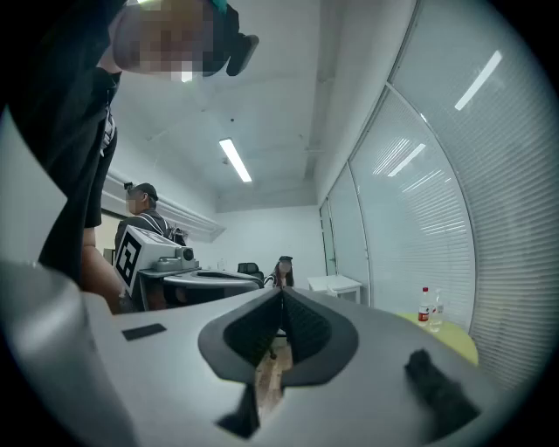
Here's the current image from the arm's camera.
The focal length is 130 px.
**Question:** What's nearer the camera in this picture, the spot at [215, 127] or the spot at [225, 209]?
**Answer:** the spot at [215, 127]

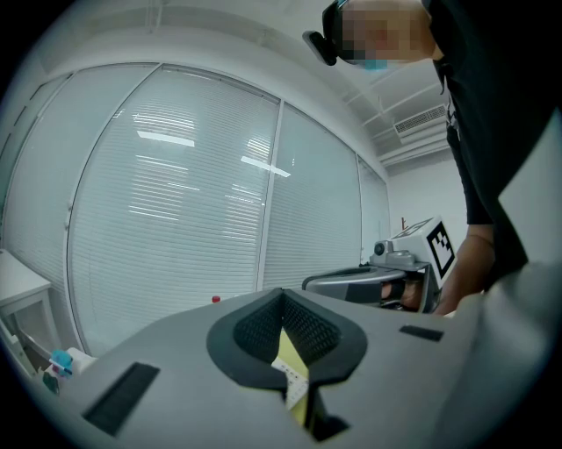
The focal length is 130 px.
**Question:** What's nearer the camera in this picture, the spot at [339, 194] or the spot at [282, 157]?
**Answer:** the spot at [282, 157]

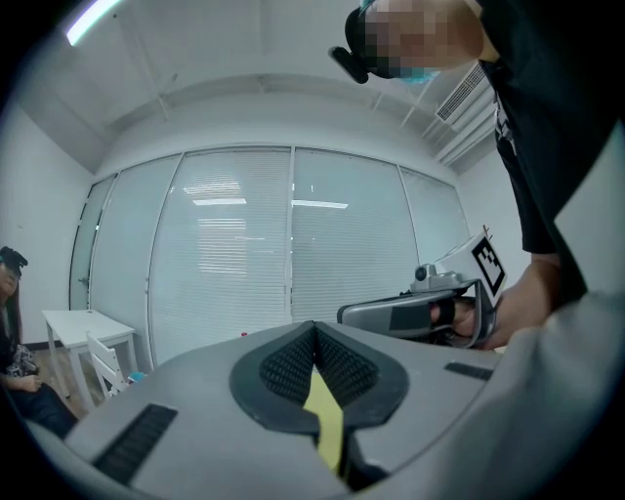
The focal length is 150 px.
**Question:** What's nearer the camera in this picture, the spot at [319, 251] or the spot at [269, 123]?
**Answer:** the spot at [319, 251]

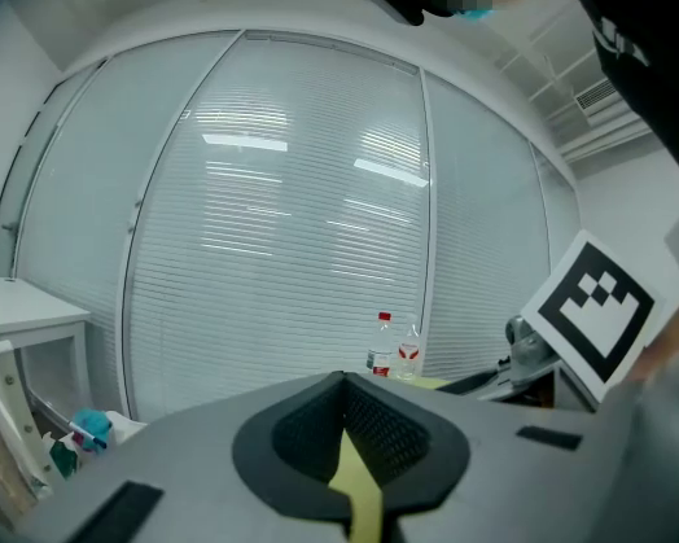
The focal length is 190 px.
**Question:** What's nearer the camera in this picture, the spot at [495, 338] or the spot at [346, 287]?
**Answer:** the spot at [346, 287]

